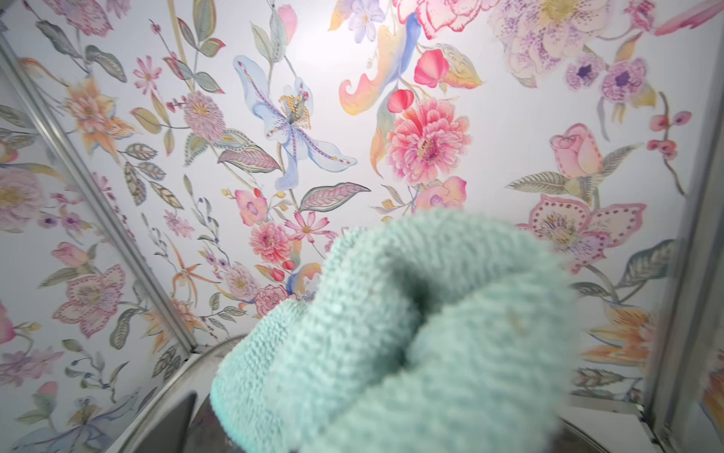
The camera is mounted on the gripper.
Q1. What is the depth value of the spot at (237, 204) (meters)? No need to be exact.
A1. 0.58 m.

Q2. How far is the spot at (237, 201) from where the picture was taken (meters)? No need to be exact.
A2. 0.57 m.

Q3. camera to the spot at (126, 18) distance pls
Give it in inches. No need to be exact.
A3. 18 in.

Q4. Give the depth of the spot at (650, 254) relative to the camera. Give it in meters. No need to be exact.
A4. 0.36 m.

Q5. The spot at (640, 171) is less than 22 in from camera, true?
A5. Yep.

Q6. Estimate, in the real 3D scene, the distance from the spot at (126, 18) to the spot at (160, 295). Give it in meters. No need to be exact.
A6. 0.71 m.

